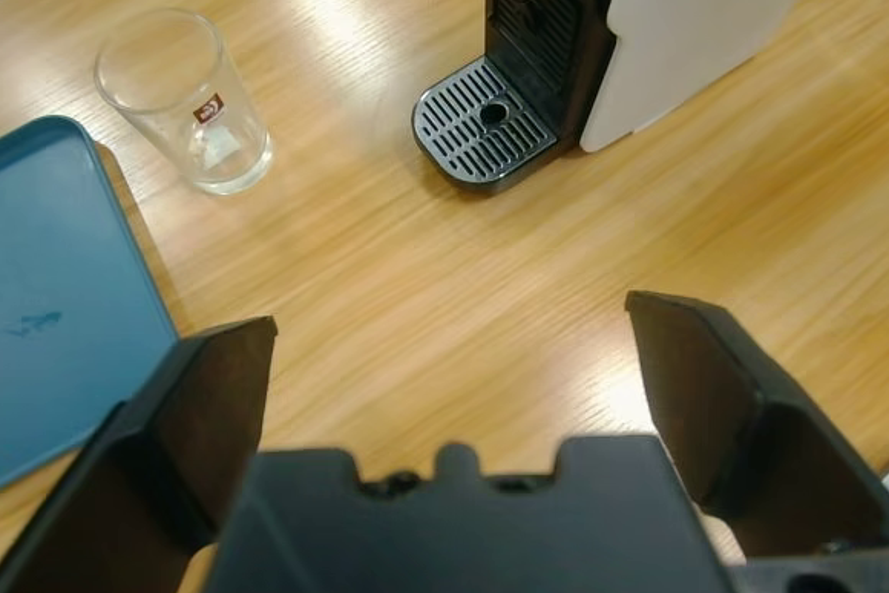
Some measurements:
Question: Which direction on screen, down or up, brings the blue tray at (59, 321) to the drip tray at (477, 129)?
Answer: Up.

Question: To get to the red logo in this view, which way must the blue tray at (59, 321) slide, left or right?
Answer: Right.

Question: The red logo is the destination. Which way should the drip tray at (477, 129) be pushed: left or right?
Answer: Left.

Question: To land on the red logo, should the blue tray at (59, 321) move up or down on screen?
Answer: Up.

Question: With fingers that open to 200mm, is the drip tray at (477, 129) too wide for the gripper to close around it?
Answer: No.

